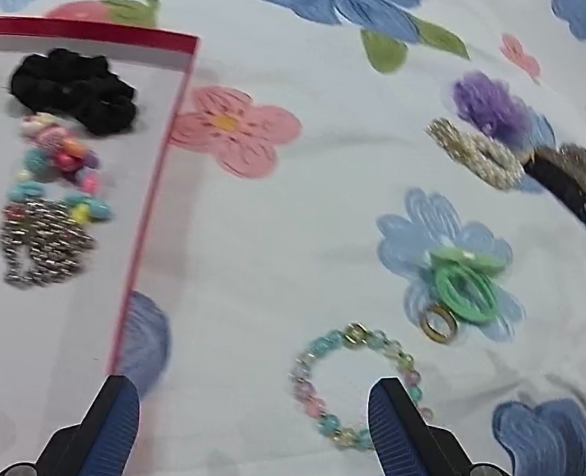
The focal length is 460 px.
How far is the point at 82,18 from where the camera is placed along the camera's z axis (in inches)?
11.25

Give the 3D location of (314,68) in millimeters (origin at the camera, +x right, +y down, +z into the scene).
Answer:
(18, -128, 332)

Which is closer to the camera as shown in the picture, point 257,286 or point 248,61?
point 257,286

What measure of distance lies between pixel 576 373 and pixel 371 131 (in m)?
0.22

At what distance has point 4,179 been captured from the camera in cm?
20.5

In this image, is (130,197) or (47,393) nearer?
(47,393)

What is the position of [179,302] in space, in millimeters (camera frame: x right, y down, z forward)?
(-49, 28, 197)

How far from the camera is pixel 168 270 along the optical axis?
20.5 centimetres

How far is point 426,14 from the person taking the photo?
0.48 metres

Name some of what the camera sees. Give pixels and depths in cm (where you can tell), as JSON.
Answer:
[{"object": "shallow red tray", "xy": [106, 244], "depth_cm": 20.1}, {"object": "white bedsheet", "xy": [275, 24], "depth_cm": 34.9}, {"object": "pastel beaded bracelet", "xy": [350, 383]}, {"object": "pearl scrunchie", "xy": [477, 151], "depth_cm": 34.9}, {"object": "small gold ring", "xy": [440, 323]}, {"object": "green hair tie", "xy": [466, 286]}]

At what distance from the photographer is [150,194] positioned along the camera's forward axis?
0.21 metres

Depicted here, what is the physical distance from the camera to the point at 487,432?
0.670 feet

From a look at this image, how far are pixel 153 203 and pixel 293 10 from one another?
24.5 centimetres

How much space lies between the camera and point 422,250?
26.6 cm

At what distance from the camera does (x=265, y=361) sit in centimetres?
19.4

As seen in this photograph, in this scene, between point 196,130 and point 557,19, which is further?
point 557,19

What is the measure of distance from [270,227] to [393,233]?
75 mm

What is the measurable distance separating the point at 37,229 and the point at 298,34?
0.844ft
